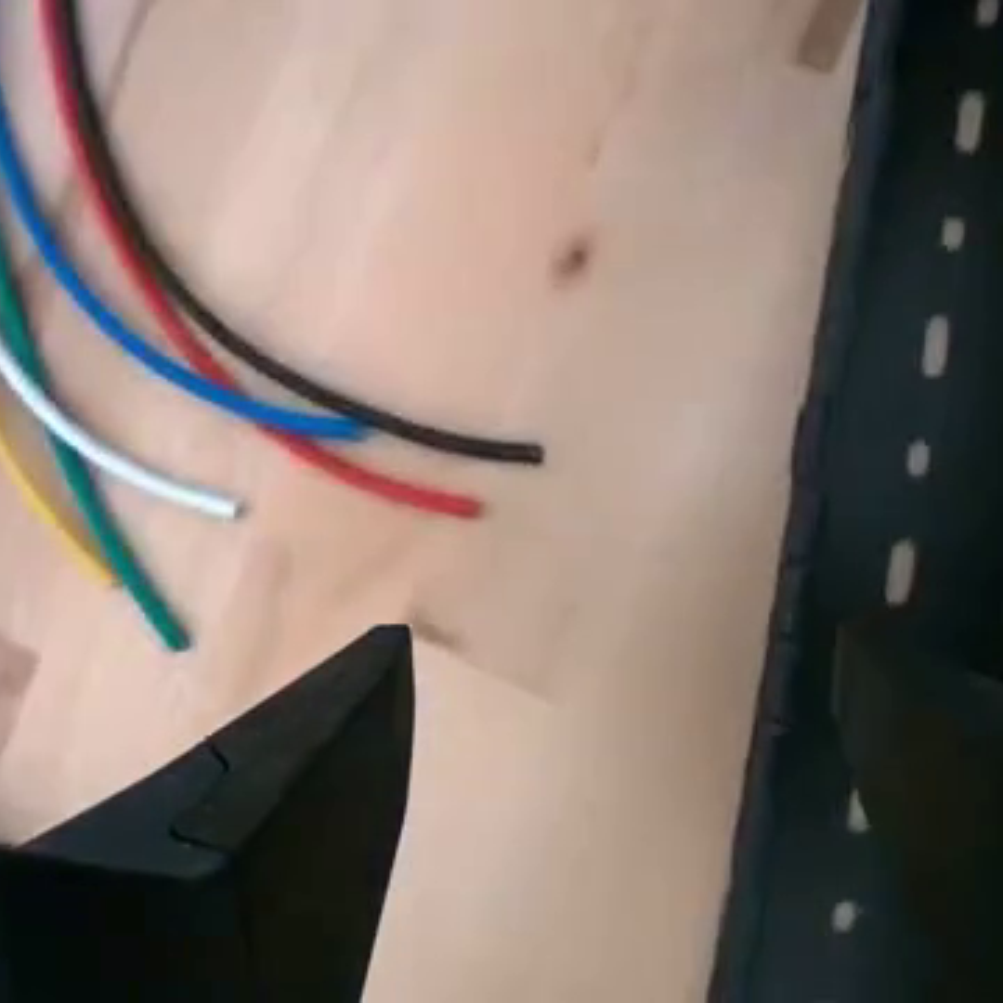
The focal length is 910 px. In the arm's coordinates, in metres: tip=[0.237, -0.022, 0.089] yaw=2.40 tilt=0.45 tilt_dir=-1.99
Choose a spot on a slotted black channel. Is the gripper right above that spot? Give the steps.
Slotted black channel: pixel (957, 449)
Where the gripper would land: (664, 627)
Gap right in the image ~ 0.064 m
Gap up in the image ~ 0.038 m
Image right, in the arm's axes = (cos(yaw), sin(yaw)) = (cos(2.40), sin(2.40)) = (-0.737, 0.675)
Image up, in the arm's axes = (-sin(yaw), cos(yaw)) = (-0.675, -0.737)
Move = gap right * image right + gap up * image up = 0.064 * (-0.737, 0.675) + 0.038 * (-0.675, -0.737) = (-0.073, 0.015) m
Goal = tip + move = (0.237, -0.022) + (-0.073, 0.015) = (0.164, -0.007) m
Length of the move = sqrt((-0.073)**2 + 0.015**2) = 0.075 m
Lined up (within 0.02 m)? 0.075 >= 0.02, so no
